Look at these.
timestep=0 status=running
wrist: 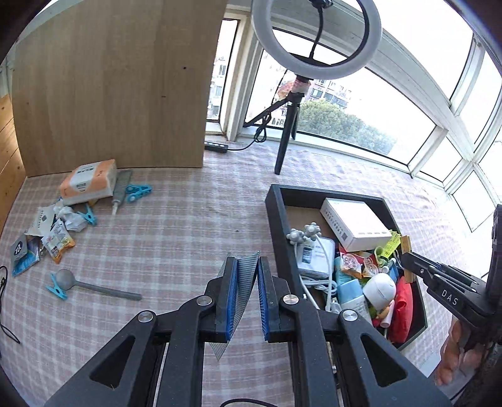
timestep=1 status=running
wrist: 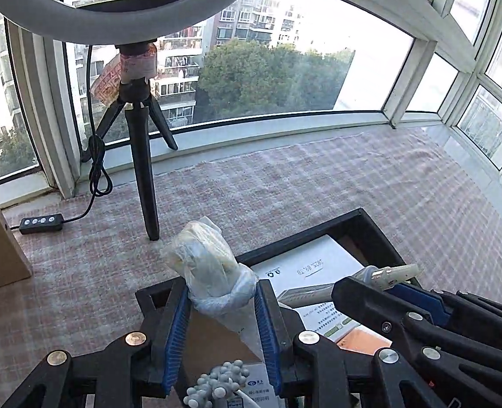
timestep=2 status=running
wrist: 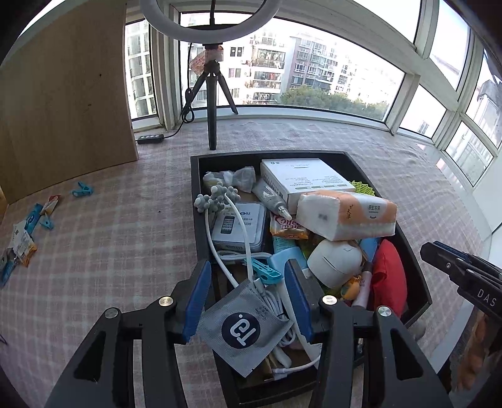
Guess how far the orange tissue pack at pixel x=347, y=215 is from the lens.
16.9 cm.
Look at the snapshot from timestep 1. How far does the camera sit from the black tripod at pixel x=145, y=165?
26.8 cm.
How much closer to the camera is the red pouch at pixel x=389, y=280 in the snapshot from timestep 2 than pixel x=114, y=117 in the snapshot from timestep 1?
9.4 cm.
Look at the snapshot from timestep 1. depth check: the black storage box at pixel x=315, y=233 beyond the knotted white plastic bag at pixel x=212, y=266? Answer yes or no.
Yes.
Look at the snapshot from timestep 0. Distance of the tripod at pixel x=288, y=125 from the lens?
37.3 cm.
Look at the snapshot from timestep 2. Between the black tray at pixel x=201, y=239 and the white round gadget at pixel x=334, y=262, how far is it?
14.5 cm.
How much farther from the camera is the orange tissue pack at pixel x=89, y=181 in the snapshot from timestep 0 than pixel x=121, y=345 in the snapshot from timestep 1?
17.5 cm.
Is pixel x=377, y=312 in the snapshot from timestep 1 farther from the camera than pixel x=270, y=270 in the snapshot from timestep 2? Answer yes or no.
No.
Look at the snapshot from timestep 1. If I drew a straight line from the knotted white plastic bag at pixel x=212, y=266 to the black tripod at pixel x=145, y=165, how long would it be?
20.1 cm.
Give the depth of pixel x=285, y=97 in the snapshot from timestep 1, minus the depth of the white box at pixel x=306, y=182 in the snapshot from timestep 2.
26.1 cm.
